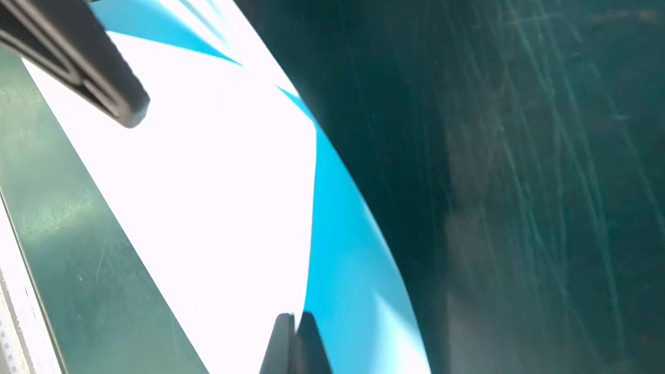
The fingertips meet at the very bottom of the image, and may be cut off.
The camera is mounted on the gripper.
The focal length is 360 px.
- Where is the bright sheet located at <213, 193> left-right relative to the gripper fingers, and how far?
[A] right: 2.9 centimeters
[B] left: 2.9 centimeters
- B
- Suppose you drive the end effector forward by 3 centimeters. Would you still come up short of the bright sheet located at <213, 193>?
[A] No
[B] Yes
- B
